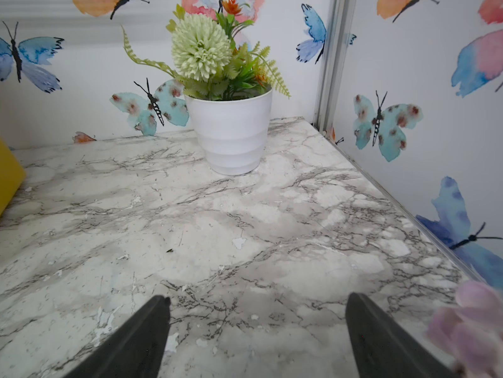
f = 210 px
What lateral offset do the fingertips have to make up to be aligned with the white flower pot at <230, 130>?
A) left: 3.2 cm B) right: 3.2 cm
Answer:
A
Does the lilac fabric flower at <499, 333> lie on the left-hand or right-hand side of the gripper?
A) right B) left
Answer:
A
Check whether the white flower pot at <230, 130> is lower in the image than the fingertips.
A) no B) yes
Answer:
A
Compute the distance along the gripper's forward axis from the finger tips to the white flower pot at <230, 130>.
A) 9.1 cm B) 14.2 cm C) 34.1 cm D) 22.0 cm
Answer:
D
